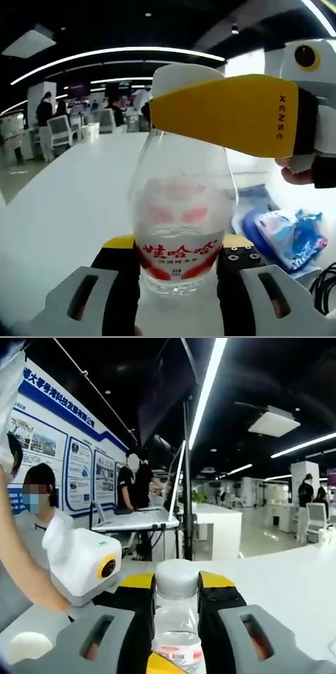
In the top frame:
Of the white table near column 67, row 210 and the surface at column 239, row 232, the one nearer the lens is the surface at column 239, row 232.
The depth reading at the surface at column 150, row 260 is 0.08 metres.
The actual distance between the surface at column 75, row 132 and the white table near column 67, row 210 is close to 2.70 metres.
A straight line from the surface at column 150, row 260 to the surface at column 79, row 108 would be 3.50 metres long.
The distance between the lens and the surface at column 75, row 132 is 2.31 metres.
